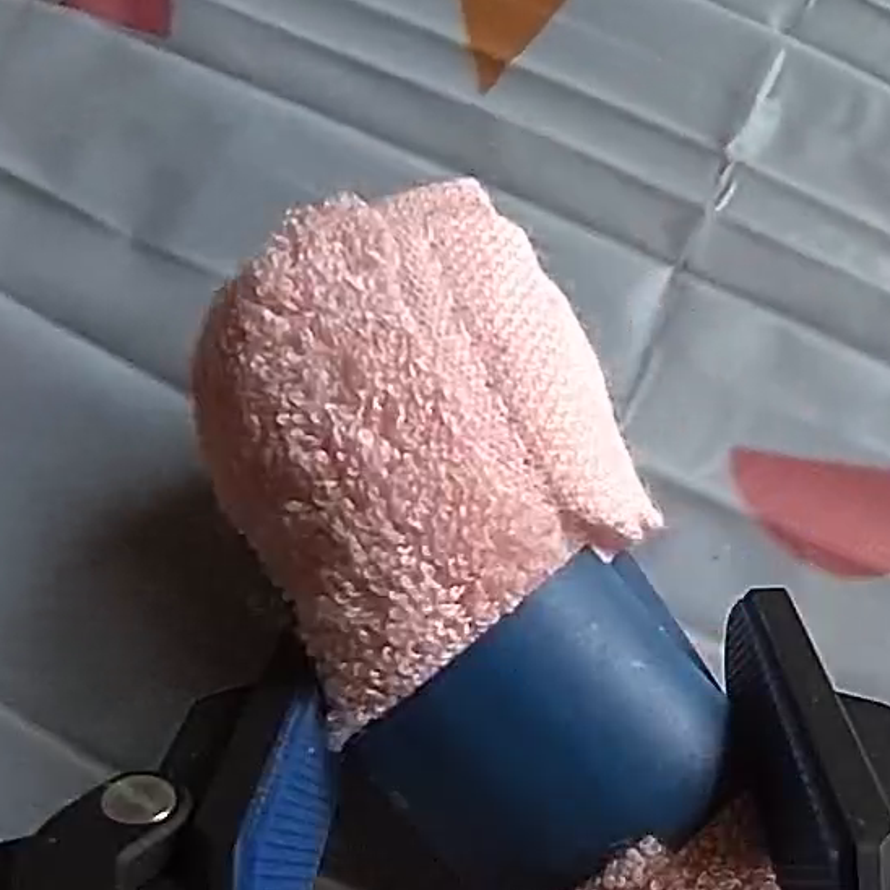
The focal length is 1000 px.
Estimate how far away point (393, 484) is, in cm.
9.9
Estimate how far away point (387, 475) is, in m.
0.099
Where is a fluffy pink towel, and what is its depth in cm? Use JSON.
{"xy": [408, 434], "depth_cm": 10.0}
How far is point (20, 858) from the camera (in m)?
0.068
